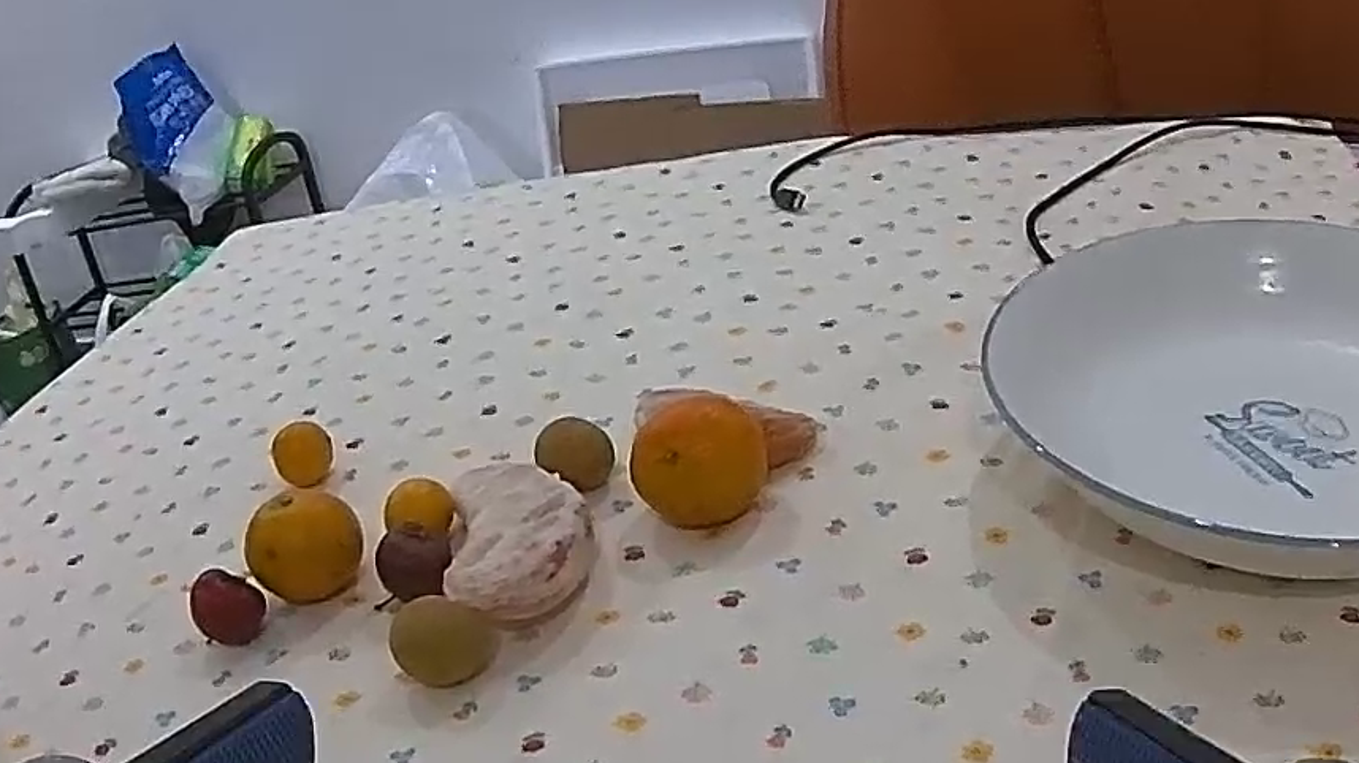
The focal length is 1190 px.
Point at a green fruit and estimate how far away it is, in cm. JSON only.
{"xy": [444, 641], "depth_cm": 32.3}
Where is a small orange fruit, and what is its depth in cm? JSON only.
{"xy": [699, 456], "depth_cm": 36.2}
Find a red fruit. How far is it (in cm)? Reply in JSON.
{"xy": [224, 607], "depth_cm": 35.4}
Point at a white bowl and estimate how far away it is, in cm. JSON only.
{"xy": [1271, 399], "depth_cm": 37.3}
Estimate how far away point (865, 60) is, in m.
0.715
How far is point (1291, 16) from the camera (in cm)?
75.3
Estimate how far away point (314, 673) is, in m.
0.344
